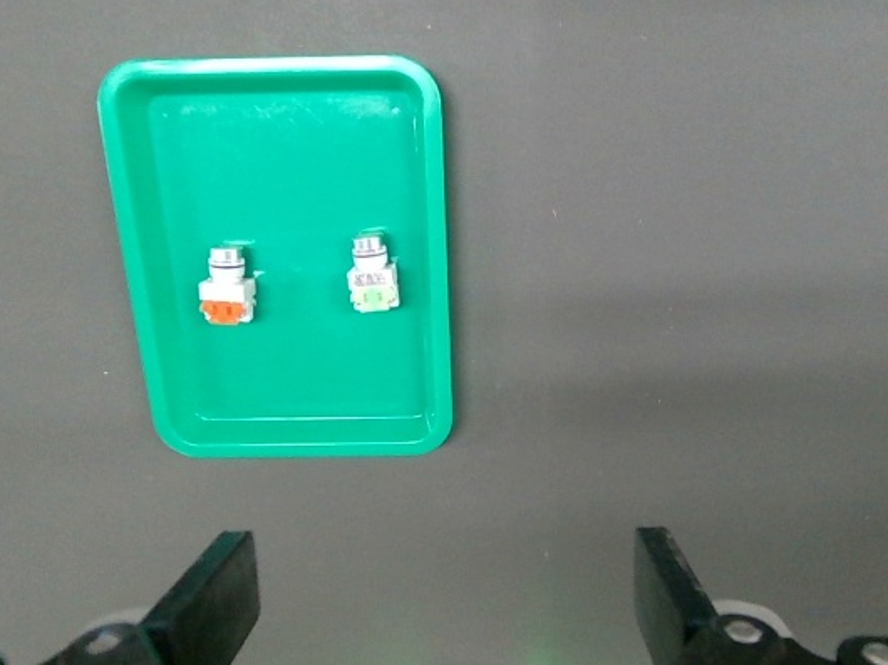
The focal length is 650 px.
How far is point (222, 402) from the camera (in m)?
0.60
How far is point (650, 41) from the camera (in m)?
0.51
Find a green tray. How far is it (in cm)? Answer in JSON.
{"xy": [277, 156], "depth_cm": 53.5}
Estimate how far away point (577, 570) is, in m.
0.65
